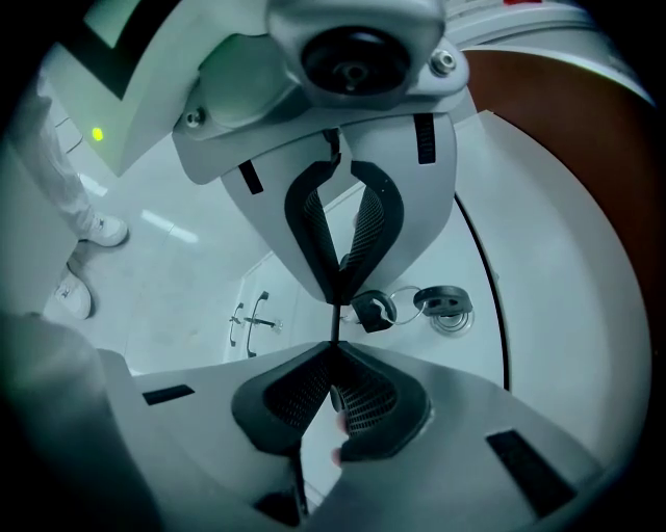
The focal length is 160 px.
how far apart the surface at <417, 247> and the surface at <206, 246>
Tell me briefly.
approx 73.3cm

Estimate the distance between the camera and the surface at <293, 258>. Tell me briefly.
10.7cm.

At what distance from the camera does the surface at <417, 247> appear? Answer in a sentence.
That's 9.6cm.

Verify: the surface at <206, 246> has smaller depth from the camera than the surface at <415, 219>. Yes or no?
no

